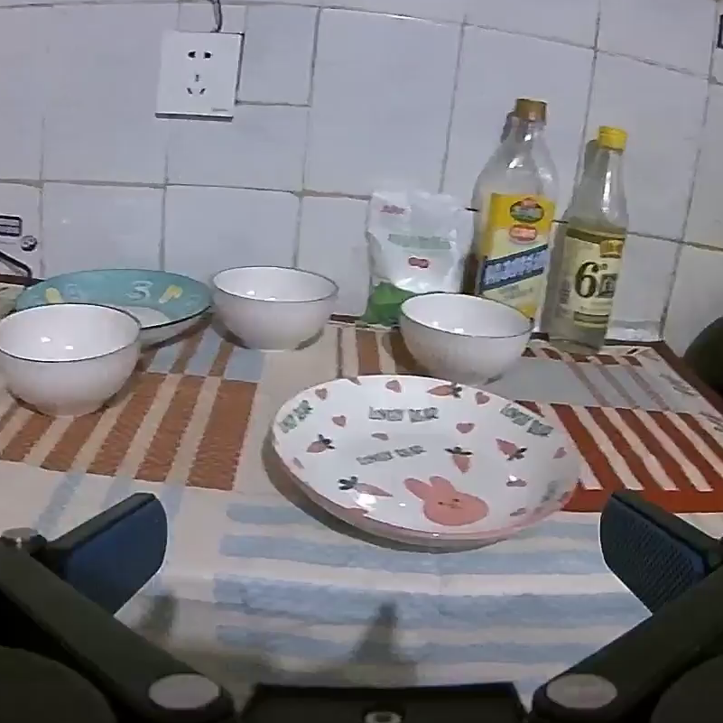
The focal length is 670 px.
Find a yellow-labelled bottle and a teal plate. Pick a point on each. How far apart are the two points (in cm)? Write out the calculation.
Yellow-labelled bottle: at (594, 236), depth: about 67.7 cm
Teal plate: at (137, 289), depth: about 69.5 cm
Offset in the image plane: about 49.1 cm
Depth offset = 69.5 - 67.7 = 1.8 cm
Straight-line distance = sqrt(offset in the image plane^2 + depth offset^2) = sqrt(49.1^2 + 1.8^2) = 49.1 cm
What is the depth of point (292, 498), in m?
0.407
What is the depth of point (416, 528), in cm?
35.9
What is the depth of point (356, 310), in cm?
75.9
